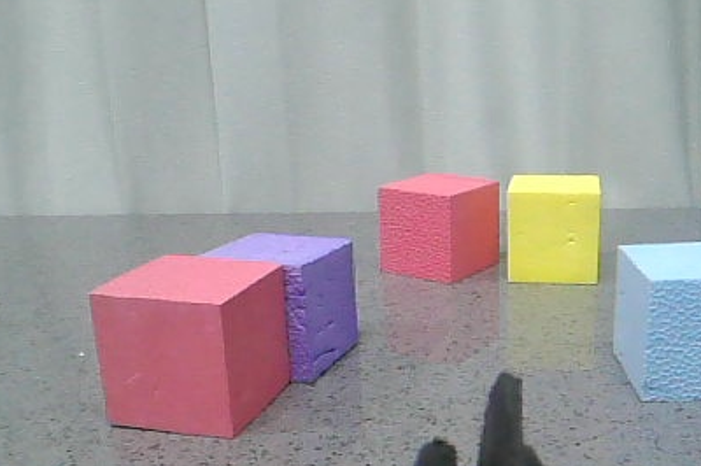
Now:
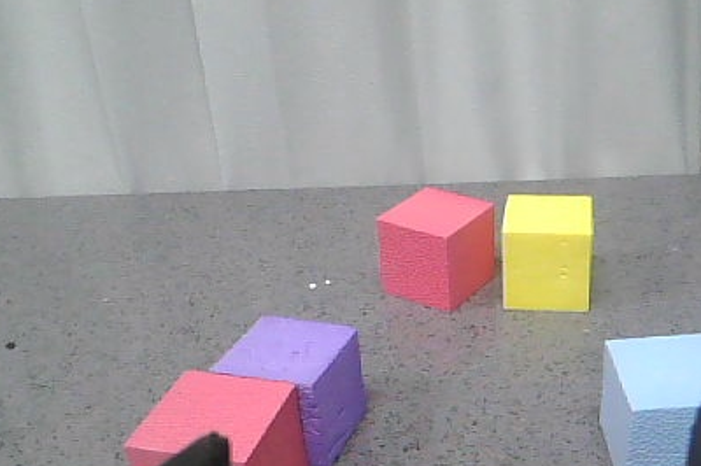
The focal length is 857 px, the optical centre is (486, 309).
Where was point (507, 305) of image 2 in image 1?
[511, 278]
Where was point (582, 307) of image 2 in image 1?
[591, 279]
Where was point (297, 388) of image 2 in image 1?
[283, 268]
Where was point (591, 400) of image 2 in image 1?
[603, 337]
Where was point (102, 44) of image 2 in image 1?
[117, 59]
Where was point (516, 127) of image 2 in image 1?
[521, 154]
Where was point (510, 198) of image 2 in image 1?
[515, 177]
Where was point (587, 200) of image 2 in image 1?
[596, 178]
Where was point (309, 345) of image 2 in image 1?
[299, 247]
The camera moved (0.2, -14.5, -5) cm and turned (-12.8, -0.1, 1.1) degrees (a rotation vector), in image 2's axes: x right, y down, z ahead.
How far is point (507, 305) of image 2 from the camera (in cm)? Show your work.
Same point in image 1: (511, 278)
Lens distortion: small
Without the rotation = (511, 278) rotated by (12.8, 0.1, -1.1) degrees = (511, 81)
Disparity in y = 81 - 305 = -224 px
Pixels from centre = 81 - 309 = -228 px
Depth = (focal length × move down - pixels from centre × move ahead) / disparity = (857 × (-14.5) - (-228) × (-5)) / (-224) = (-12426.5 - 1140) / (-224) = -13566.5 / (-224) = 60.6 cm
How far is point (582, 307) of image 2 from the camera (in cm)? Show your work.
Same point in image 1: (591, 279)
Lens distortion: small
Without the rotation = (591, 279) rotated by (12.8, 0.1, -1.1) degrees = (594, 80)
Disparity in y = 80 - 307 = -227 px
Pixels from centre = 80 - 309 = -229 px
Depth = (focal length × move down - pixels from centre × move ahead) / disparity = (857 × (-14.5) - (-229) × (-5)) / (-227) = (-12426.5 - 1145) / (-227) = -13571.5 / (-227) = 59.8 cm
